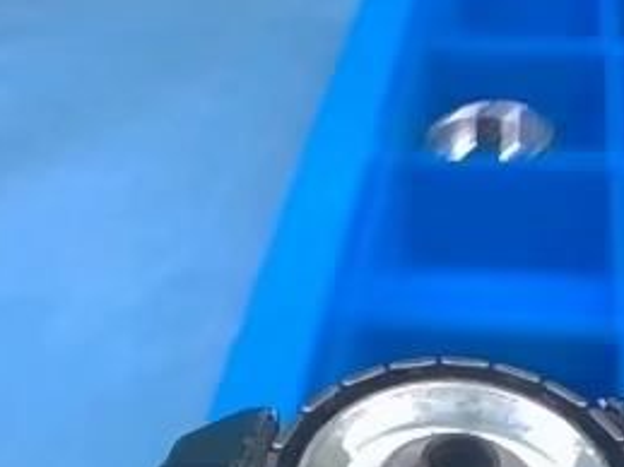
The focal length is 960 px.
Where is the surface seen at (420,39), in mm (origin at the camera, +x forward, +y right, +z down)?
(263, 30, -52)

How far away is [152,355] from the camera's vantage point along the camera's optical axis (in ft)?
0.791

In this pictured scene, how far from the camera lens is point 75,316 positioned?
0.257 meters

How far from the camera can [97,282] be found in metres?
0.269

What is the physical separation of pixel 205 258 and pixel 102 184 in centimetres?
5.9

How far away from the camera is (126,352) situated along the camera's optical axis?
24.3 cm

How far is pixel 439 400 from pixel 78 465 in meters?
0.145

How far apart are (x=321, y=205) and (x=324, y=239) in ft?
0.040

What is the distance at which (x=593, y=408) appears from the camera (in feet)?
0.285

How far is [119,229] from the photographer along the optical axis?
288 mm

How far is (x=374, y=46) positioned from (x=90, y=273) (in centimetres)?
10.3

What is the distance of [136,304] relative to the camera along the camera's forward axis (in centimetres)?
25.9

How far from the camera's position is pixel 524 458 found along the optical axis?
85mm

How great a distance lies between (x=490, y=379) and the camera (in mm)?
92

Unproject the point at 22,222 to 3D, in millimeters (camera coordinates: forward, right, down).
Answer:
(298, -90, -3)

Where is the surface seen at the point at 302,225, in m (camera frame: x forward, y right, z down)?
(0.182, -0.002, -0.001)
